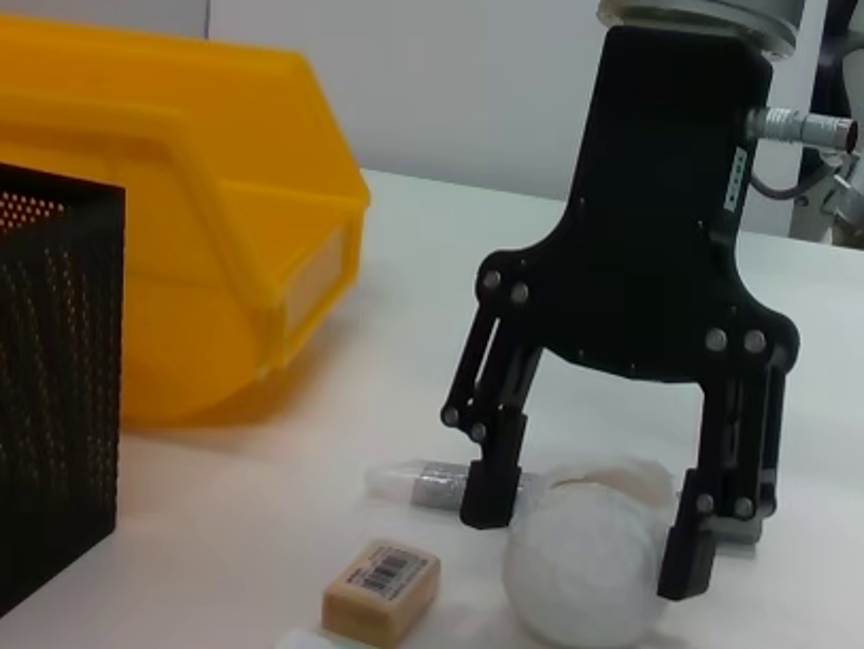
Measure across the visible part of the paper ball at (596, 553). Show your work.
Actual size ≈ 4.2 cm
Edge pixels: (506, 543), (660, 561)
Apparent size = √((660 − 506)² + (561 − 543)²) = 155 px
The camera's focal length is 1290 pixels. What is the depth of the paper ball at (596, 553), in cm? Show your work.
Depth = focal length × actual size ÷ apparent size = 1290 × 4.2 ÷ 155 = 35.0 cm
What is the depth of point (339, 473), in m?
0.45
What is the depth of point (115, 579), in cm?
37.8
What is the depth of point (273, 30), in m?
0.87
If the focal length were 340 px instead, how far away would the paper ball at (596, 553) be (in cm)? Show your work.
Depth = focal length × actual size ÷ apparent size = 340 × 4.2 ÷ 155 = 9.2 cm
